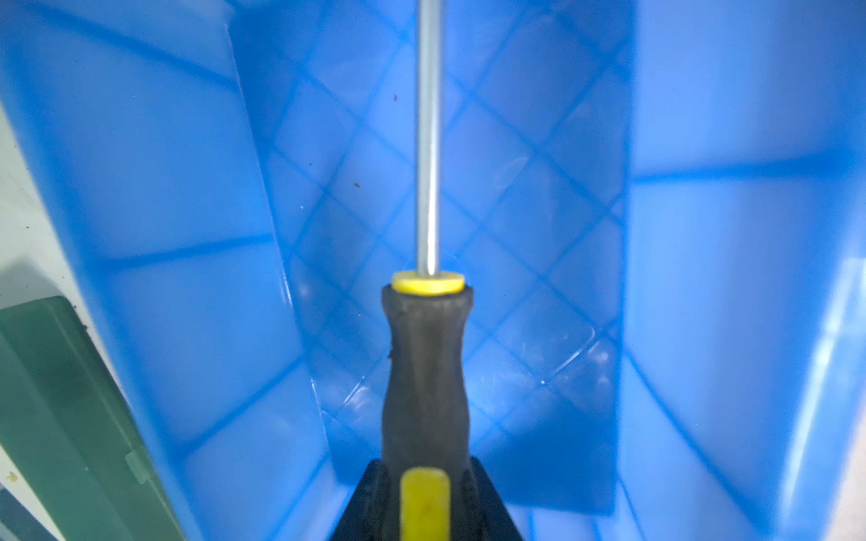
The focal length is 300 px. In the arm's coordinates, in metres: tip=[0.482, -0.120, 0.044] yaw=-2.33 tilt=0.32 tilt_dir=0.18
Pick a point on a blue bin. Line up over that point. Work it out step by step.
Blue bin: at (654, 213)
Where the gripper would land: (438, 410)
Offset right in the picture ≈ 0.056 m
Offset up in the picture ≈ 0.071 m
Picture right, in the arm's axes = (cos(yaw), sin(yaw)) = (cos(-2.33), sin(-2.33)) = (-0.688, -0.725)
Picture up, in the arm's axes = (-sin(yaw), cos(yaw)) = (0.725, -0.688)
Move = offset right × picture right + offset up × picture up = 0.056 × (-0.688, -0.725) + 0.071 × (0.725, -0.688) = (0.013, -0.089) m
Goal = tip + move = (0.482, -0.120) + (0.013, -0.089) = (0.495, -0.209) m
Length of the move = √(0.013² + (-0.089)²) = 0.090 m
Lined up before the move (within 0.02 m)? 0.090 ≥ 0.02, so no
